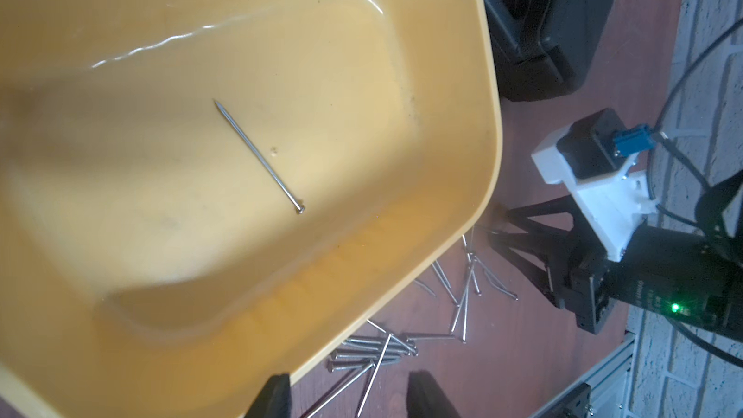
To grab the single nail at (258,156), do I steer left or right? Looks like left.
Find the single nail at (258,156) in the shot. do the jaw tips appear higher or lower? The jaw tips are lower in the shot.
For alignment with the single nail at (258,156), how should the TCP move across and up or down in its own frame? Go 2.1 inches left and 1.2 inches up.
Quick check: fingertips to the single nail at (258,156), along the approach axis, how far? 4.4 inches forward.
